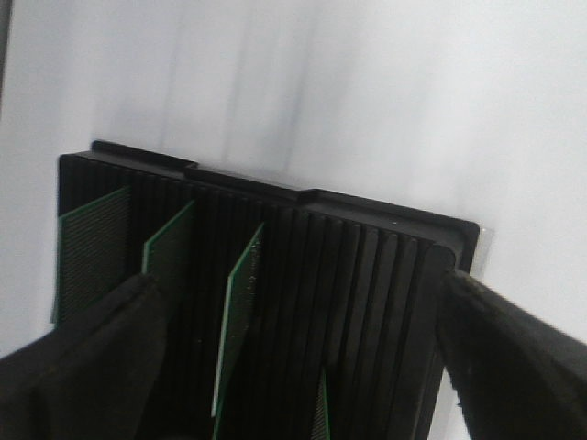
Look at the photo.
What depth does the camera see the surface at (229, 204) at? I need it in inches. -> about 9.9 in
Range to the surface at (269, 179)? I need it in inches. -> about 11.0 in
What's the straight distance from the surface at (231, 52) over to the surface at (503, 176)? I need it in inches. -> about 6.9 in
